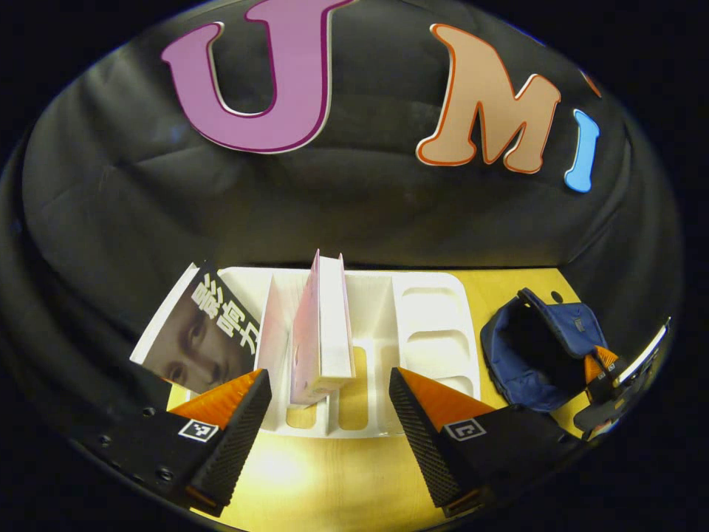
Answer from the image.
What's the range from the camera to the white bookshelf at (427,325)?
28.0 centimetres
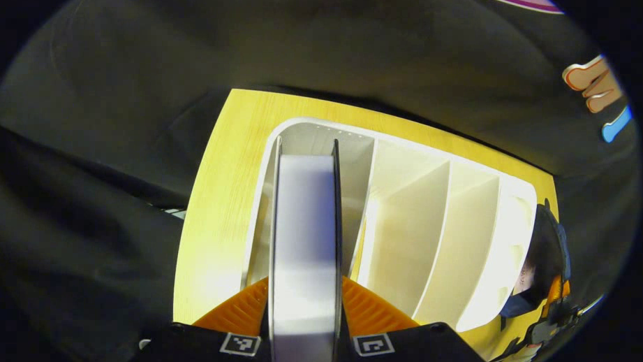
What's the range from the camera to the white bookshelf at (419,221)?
23.0 centimetres
